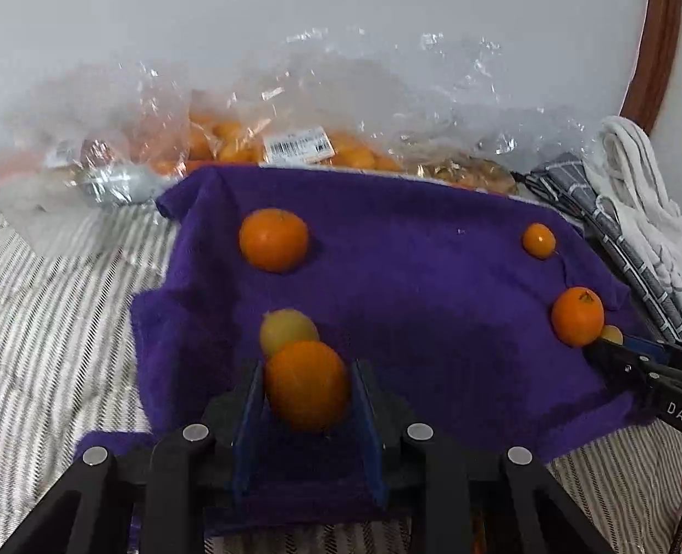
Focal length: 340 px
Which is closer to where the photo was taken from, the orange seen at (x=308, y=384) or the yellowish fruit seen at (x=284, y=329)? the orange
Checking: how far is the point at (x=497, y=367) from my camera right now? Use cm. 17.6 centimetres
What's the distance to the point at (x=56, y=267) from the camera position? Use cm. 16.4 centimetres
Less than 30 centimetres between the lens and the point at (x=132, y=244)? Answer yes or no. yes
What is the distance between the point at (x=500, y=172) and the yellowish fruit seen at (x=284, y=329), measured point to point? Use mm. 349 millimetres
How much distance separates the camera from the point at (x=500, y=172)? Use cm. 36.5 centimetres
